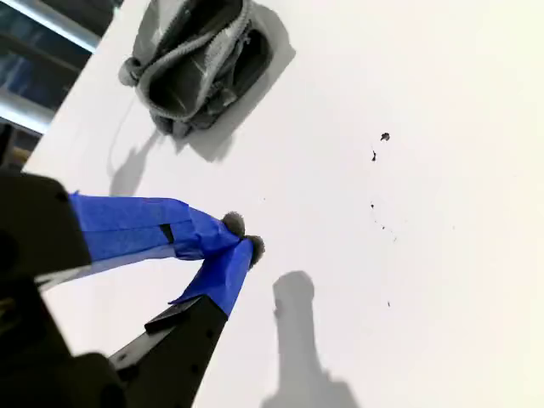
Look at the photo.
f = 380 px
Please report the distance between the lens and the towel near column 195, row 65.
~8.3 in.
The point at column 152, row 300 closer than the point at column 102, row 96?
Yes.
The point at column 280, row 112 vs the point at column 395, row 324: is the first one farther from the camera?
Yes.
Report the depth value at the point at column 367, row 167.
~5.6 in.
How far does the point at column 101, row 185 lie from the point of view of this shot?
~14.2 in.
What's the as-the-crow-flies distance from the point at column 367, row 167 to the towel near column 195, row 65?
~4.8 in.
